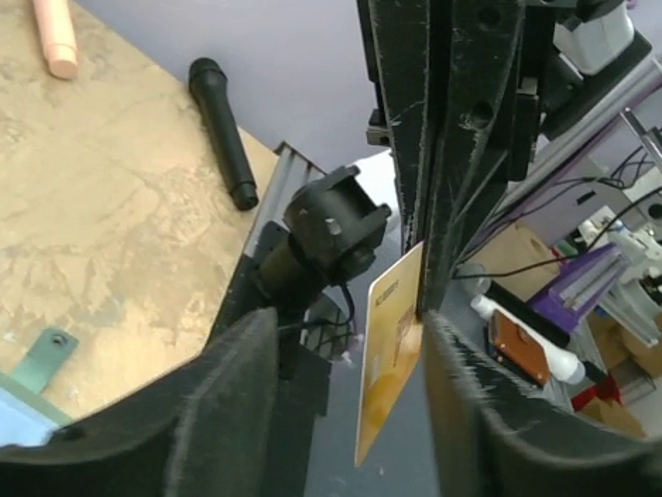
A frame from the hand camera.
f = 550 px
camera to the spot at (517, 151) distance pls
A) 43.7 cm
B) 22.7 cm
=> B
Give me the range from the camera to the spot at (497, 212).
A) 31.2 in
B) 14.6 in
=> A
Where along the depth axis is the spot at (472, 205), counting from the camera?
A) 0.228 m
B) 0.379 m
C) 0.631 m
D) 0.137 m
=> A
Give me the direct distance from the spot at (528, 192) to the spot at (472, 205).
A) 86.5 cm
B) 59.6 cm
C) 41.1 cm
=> B
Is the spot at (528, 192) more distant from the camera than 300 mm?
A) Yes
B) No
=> A
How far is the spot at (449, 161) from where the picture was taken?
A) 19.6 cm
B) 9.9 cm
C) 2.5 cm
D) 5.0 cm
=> A
